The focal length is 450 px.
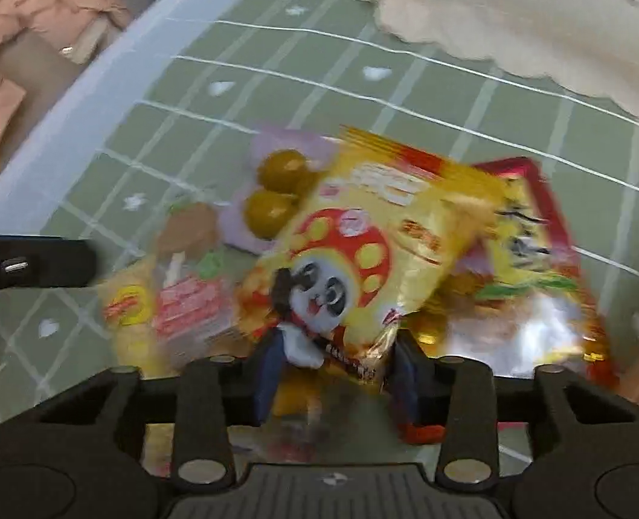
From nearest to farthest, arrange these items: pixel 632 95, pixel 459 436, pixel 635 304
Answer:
pixel 459 436 < pixel 635 304 < pixel 632 95

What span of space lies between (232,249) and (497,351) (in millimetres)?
142

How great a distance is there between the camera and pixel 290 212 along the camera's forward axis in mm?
220

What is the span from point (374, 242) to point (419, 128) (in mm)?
126

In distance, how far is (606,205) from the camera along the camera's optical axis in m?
0.195

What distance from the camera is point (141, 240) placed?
253mm

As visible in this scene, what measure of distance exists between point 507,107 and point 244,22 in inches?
8.87

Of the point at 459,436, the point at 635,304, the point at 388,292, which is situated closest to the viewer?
the point at 459,436

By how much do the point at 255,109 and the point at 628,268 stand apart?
0.237 metres

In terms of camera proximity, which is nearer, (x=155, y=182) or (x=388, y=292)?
(x=388, y=292)

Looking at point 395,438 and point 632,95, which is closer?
point 395,438

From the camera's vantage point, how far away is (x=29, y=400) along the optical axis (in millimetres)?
222

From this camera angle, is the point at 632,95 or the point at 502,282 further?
the point at 632,95

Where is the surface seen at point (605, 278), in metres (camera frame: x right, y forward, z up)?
(0.134, 0.181, -0.011)

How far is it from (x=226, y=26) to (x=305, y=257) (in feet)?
0.909

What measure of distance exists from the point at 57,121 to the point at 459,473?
0.411m

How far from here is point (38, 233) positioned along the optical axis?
283mm

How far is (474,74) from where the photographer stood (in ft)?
0.829

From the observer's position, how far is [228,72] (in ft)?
0.992

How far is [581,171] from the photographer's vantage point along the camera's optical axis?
207mm

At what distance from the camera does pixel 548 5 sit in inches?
8.75

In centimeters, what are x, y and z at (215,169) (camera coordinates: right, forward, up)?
(-6.3, 26.2, 5.4)

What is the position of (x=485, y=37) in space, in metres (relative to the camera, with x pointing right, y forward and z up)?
(0.110, 0.258, 0.146)
